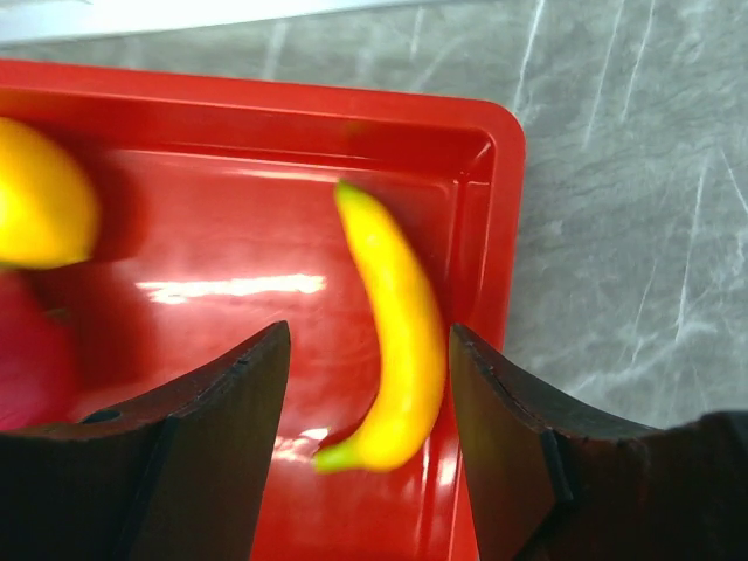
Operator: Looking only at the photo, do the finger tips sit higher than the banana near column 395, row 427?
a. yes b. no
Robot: a.
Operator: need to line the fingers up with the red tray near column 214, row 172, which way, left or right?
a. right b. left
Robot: b.
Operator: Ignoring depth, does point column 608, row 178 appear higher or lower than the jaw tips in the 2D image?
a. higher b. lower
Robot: a.
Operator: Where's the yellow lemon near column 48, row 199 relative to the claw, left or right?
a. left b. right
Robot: a.
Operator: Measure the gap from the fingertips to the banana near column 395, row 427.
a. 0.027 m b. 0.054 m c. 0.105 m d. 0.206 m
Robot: c.
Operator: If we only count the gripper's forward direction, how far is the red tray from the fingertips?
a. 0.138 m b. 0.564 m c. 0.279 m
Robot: a.
